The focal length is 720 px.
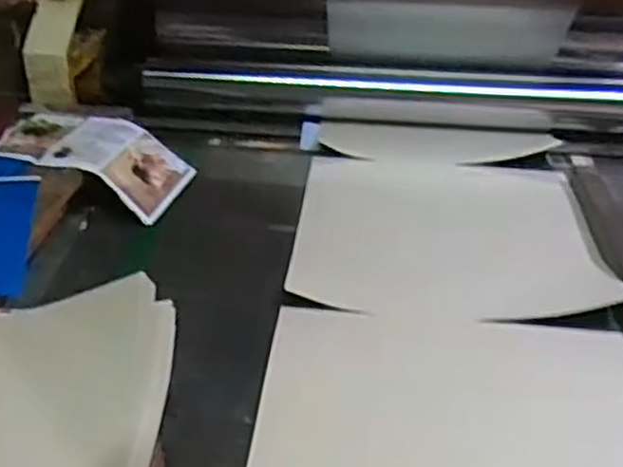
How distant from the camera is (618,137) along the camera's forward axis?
1.400 metres

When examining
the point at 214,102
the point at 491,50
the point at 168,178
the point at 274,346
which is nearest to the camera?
the point at 274,346

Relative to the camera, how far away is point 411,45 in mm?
1414

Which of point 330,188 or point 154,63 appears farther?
point 154,63

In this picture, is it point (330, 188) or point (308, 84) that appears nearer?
point (330, 188)

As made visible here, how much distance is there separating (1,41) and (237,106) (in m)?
0.527

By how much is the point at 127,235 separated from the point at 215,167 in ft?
0.761

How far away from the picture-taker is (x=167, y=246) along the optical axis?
0.994 meters

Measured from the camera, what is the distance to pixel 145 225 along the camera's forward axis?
3.649 feet

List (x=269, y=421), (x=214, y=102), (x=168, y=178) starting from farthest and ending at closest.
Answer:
(x=214, y=102)
(x=168, y=178)
(x=269, y=421)

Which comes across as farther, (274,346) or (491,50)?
(491,50)

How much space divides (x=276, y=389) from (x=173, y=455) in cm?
14.0

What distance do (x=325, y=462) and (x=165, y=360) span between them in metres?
0.224

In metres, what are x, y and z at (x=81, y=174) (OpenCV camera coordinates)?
(-0.344, -0.089, 1.067)

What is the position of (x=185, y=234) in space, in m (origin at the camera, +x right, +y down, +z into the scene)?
(-0.176, 0.002, 1.003)

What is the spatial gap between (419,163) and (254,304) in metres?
0.573

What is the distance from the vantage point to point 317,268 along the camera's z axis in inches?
40.38

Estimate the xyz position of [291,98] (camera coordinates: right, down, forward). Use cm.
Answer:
(-4.4, -29.2, 155.0)

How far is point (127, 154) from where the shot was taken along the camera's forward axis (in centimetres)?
116.3

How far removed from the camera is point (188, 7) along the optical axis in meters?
1.393

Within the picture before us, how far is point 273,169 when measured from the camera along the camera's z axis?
1.278m

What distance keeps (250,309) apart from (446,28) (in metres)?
0.769

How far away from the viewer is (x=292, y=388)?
81.0 cm
